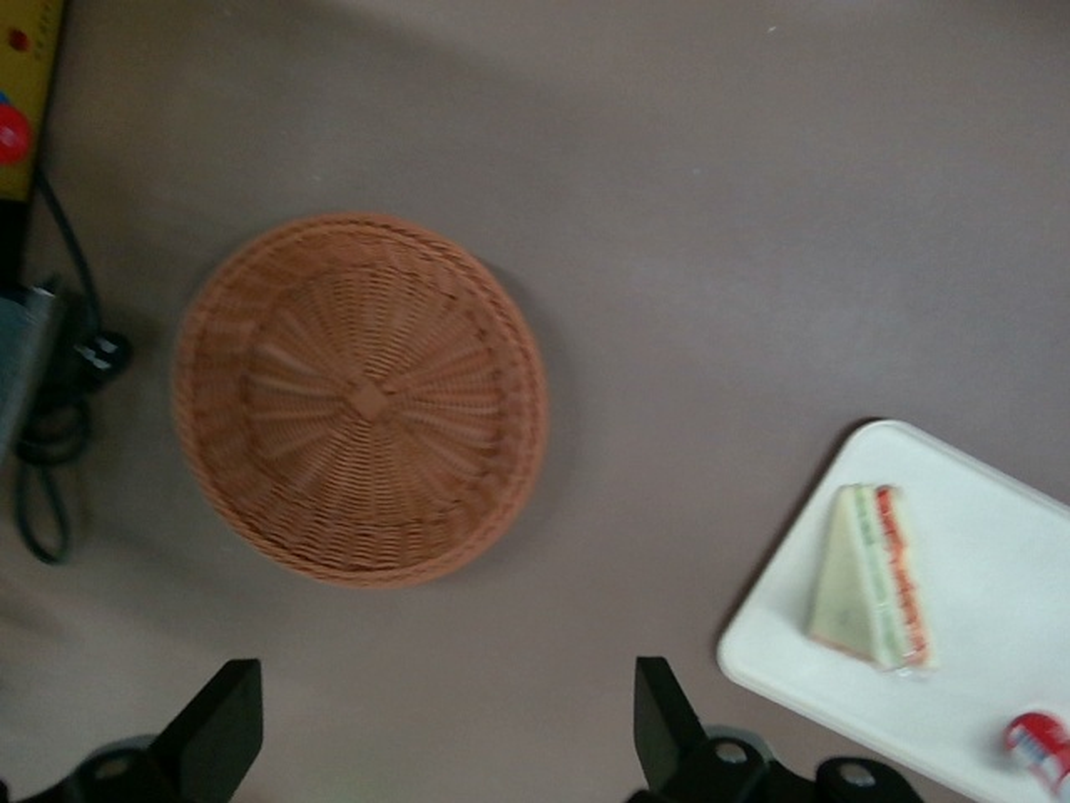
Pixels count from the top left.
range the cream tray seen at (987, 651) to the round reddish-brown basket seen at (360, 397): 0.578m
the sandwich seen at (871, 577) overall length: 0.156m
